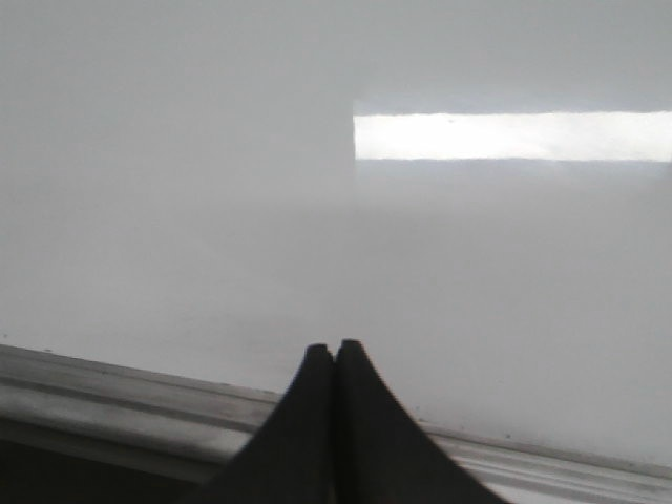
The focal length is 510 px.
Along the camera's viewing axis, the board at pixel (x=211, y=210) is 0.233 m out.
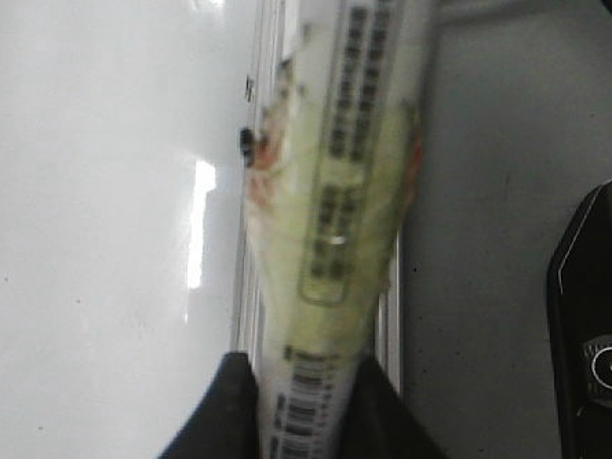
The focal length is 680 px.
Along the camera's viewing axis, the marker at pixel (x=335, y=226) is 0.076 m out.
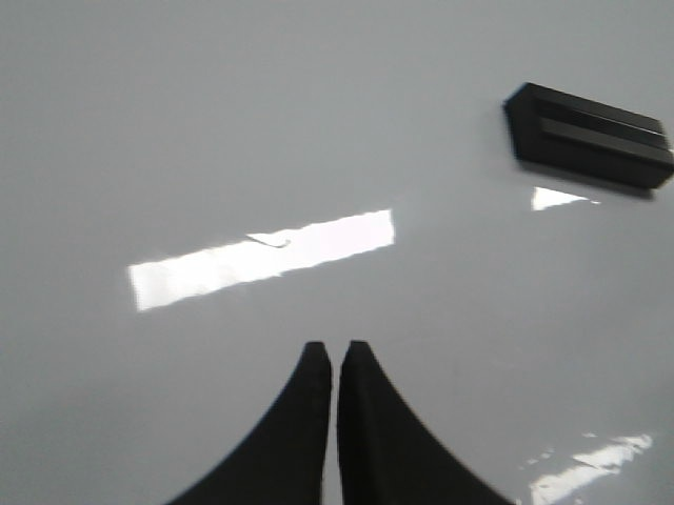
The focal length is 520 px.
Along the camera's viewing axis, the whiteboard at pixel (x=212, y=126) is 0.271 m out.
